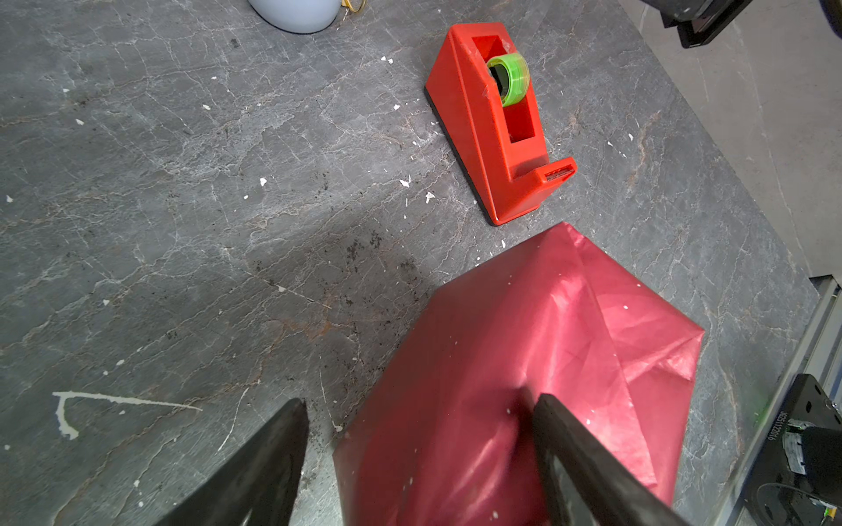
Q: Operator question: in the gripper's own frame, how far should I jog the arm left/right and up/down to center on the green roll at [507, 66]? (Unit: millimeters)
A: right 72, up 104
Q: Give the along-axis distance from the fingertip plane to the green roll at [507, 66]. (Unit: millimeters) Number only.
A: 205
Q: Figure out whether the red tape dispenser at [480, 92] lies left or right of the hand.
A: right
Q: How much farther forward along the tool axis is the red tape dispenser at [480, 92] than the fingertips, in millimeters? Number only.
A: 199
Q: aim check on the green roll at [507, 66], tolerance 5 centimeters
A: No
